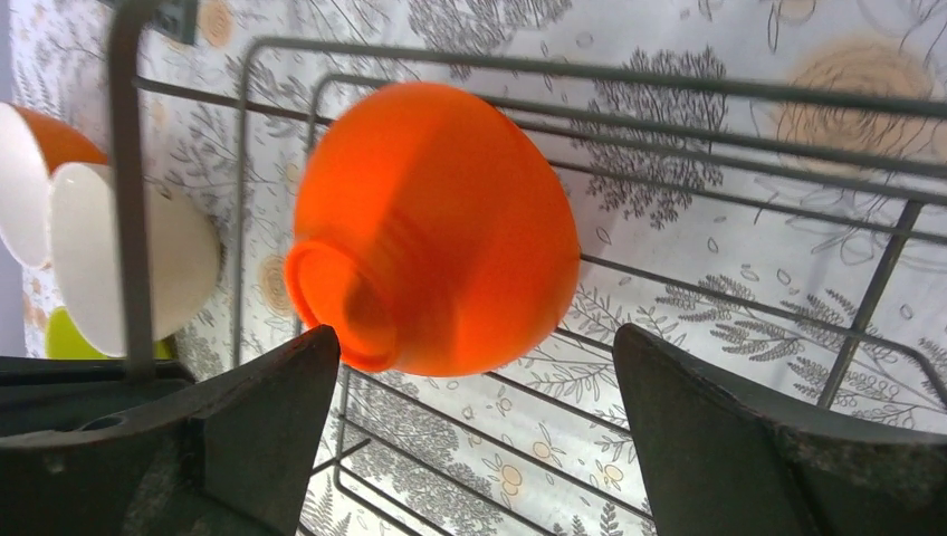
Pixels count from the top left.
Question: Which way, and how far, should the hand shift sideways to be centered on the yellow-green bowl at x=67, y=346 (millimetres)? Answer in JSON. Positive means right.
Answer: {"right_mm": -325}

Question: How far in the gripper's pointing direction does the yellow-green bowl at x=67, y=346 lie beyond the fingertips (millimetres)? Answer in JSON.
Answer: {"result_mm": 116}

